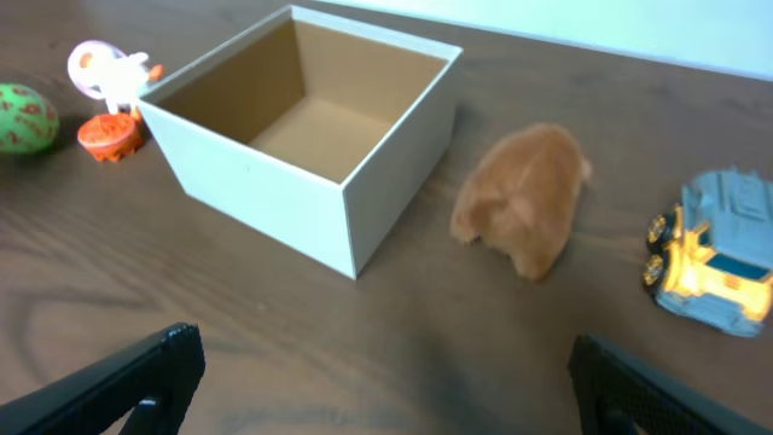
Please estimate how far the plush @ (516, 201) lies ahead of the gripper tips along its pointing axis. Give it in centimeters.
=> Approx. 17.3 centimeters
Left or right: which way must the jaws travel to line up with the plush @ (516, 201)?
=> Right
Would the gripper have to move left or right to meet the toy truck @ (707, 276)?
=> Right
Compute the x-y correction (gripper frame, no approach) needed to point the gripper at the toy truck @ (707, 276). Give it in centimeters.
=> Right 20.7 centimeters / down 6.7 centimeters
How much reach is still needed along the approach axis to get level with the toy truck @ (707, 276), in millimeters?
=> Approx. 140 millimeters
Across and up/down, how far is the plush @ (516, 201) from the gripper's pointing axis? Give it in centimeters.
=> Right 8.9 centimeters / down 2.9 centimeters
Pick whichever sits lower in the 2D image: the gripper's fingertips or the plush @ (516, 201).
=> The gripper's fingertips
